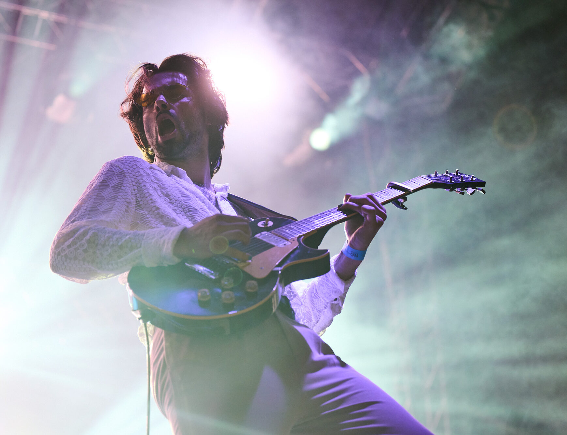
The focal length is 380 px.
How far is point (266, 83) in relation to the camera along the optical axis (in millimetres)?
5512

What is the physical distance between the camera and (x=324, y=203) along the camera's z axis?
5707mm

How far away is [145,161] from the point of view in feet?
6.27

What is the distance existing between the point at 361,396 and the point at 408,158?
165 inches

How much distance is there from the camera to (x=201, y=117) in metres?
2.64

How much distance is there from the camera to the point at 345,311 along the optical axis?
18.5ft

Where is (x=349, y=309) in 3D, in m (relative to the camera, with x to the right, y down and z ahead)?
(0.98, 1.37, 5.60)

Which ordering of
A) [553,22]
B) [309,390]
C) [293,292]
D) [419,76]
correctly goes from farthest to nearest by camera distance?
1. [419,76]
2. [553,22]
3. [293,292]
4. [309,390]

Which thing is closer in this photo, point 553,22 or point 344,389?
point 344,389

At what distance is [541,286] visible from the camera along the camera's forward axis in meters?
4.00

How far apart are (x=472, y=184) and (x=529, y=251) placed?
201 cm

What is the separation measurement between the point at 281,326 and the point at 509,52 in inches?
173

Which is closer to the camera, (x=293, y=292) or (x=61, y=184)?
(x=293, y=292)

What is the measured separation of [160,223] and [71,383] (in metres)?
5.21

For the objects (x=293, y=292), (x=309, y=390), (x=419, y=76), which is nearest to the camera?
(x=309, y=390)

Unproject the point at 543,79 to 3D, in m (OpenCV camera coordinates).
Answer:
(2.80, -1.49, 4.04)

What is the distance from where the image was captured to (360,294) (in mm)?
5520

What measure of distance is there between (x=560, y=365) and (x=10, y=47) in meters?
7.40

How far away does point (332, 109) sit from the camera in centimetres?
557

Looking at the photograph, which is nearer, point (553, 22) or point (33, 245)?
point (553, 22)

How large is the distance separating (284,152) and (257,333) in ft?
14.9

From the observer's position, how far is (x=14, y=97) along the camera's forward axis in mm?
5039

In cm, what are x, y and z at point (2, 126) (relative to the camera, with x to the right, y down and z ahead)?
(-377, -122, 504)
